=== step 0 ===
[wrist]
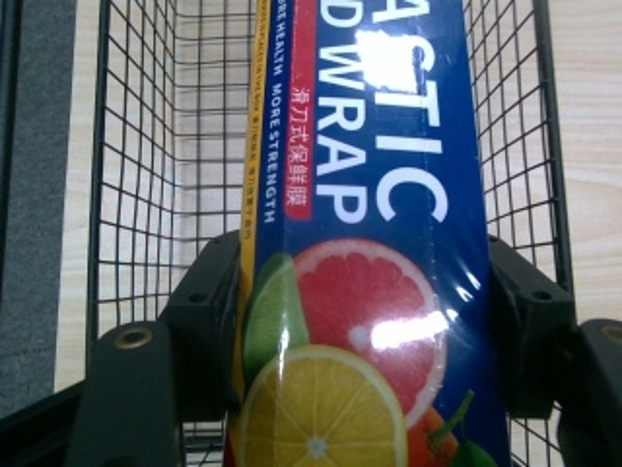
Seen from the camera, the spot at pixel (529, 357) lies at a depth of 7 centimetres.
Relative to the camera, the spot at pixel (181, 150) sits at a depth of 21 centimetres.
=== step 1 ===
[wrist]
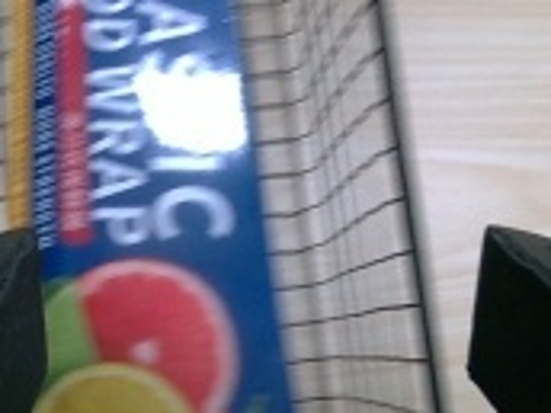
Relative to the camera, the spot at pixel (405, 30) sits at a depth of 27 centimetres.
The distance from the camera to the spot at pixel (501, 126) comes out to 27 centimetres.
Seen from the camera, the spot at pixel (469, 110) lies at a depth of 27 centimetres.
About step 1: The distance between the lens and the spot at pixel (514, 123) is 27 centimetres.
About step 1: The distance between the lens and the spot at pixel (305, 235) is 25 centimetres.
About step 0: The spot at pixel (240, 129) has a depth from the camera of 22 centimetres.
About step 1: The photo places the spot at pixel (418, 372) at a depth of 25 centimetres.
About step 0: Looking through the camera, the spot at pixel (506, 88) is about 22 centimetres away.
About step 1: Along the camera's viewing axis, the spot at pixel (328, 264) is 25 centimetres out.
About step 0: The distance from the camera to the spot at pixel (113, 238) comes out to 21 centimetres.
